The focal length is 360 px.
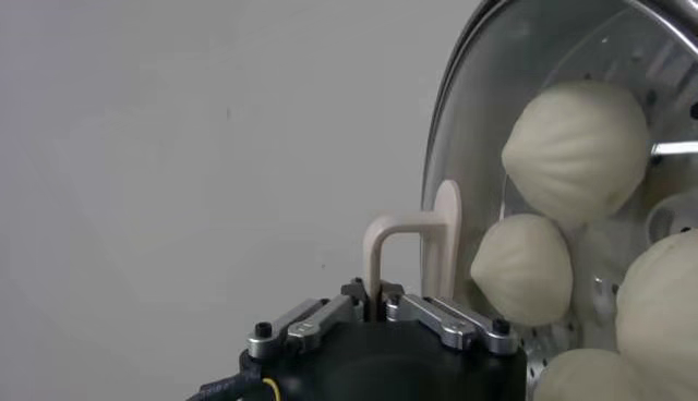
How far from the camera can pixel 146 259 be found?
526 mm

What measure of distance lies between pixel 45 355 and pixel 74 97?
1.256 feet

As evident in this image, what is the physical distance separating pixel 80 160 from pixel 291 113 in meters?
0.313

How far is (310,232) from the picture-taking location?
0.533m

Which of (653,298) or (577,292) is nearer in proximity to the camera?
(653,298)

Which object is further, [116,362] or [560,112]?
[116,362]

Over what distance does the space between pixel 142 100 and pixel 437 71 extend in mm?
431

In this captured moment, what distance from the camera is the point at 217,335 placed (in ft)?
1.765

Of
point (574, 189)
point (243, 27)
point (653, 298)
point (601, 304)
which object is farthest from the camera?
point (243, 27)

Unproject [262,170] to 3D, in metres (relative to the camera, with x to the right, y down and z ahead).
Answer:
(-0.131, -0.049, 0.523)

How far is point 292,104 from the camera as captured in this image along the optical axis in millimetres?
518

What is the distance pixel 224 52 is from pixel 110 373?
50.5 cm

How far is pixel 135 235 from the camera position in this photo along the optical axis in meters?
0.523

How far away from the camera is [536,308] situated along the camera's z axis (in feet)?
0.744

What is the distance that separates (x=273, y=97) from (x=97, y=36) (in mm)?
262

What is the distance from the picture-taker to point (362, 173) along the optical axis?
530mm

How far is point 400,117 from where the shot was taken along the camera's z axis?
0.527 metres

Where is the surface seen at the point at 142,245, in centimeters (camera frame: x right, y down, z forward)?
(-30.9, 6.2, 52.4)

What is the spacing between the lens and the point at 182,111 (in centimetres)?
51.4

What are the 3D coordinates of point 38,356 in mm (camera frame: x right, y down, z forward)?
(-466, 227, 527)

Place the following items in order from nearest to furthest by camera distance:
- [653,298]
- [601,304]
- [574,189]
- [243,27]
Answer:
[653,298], [574,189], [601,304], [243,27]

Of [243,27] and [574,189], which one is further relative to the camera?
[243,27]

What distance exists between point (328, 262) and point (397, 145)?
0.659ft
